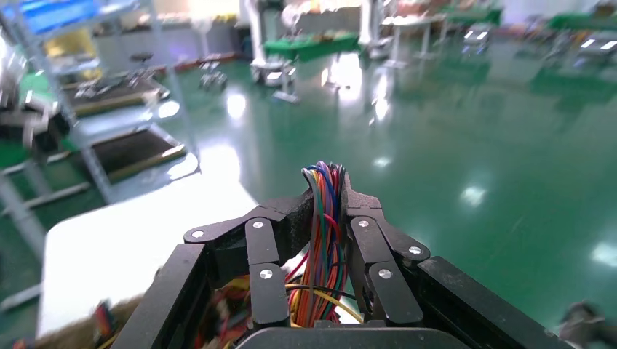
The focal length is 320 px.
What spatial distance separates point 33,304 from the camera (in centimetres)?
145.6

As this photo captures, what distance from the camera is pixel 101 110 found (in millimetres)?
1564

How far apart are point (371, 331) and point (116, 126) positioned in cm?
170.7

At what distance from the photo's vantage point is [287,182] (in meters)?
2.195

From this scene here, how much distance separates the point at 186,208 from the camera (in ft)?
3.249

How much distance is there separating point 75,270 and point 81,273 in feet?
0.094

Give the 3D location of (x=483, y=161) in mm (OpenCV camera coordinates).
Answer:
(1247, -118, 2276)

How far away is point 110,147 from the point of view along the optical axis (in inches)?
74.50

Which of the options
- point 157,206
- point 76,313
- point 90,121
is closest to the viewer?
point 76,313

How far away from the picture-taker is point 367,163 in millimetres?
2373

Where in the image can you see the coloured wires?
(326,218)

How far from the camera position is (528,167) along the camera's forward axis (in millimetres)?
2175

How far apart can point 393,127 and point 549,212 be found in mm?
1379

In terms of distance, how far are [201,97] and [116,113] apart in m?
2.436

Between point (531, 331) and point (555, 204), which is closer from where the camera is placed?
point (531, 331)

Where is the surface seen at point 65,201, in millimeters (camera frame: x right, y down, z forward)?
(-1722, 162, 2212)

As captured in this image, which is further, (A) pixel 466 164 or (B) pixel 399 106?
(B) pixel 399 106

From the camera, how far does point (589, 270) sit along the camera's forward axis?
4.794 ft
